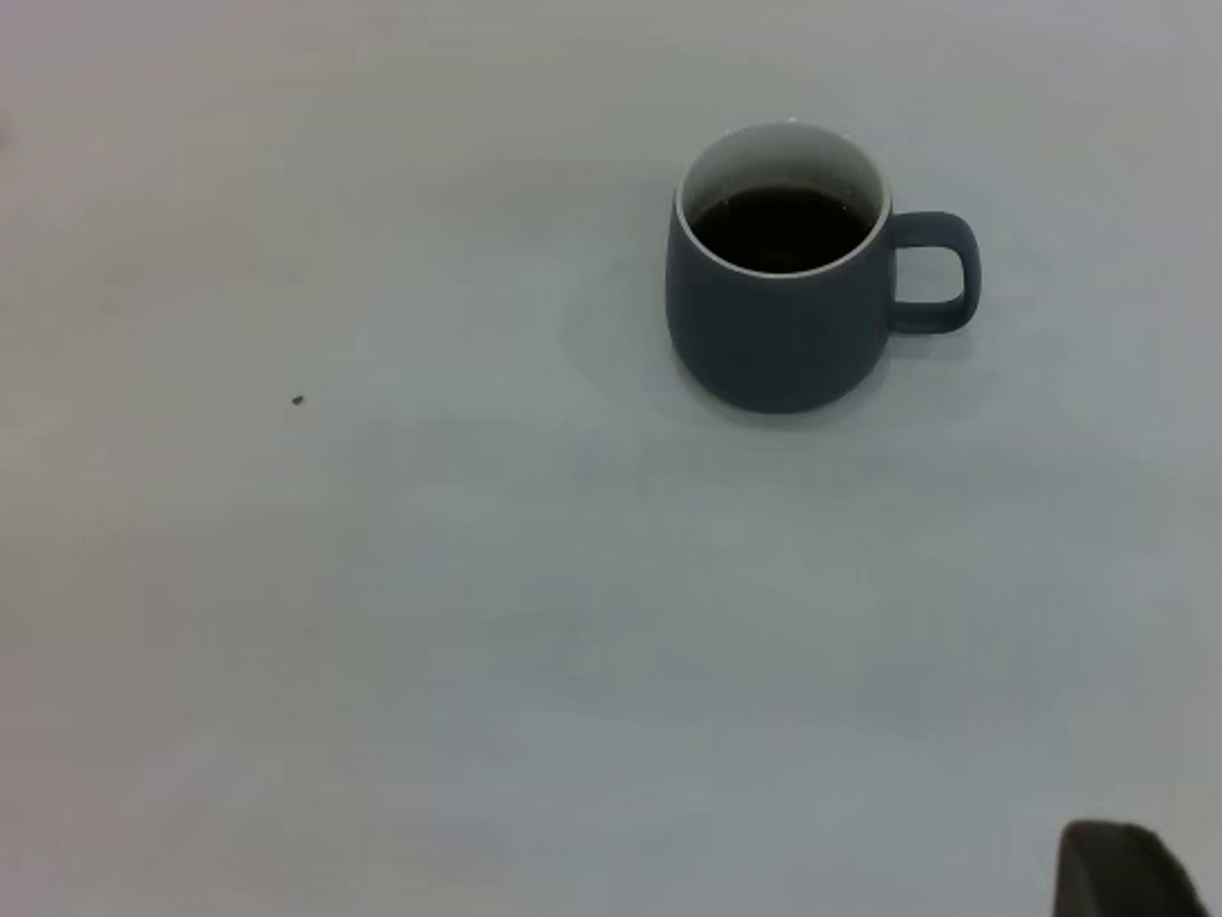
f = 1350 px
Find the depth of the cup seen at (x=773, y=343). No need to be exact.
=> About 52cm.
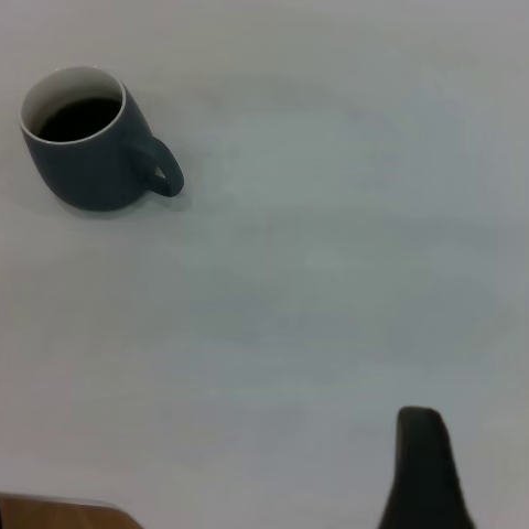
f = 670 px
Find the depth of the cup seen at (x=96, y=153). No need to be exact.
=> About 50cm.
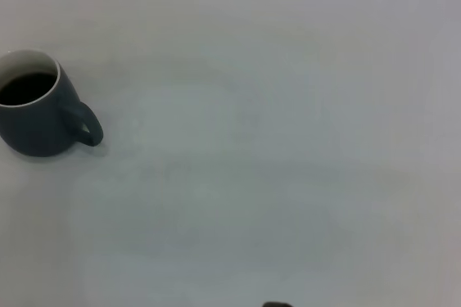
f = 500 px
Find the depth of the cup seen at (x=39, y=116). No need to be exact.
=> About 51cm.
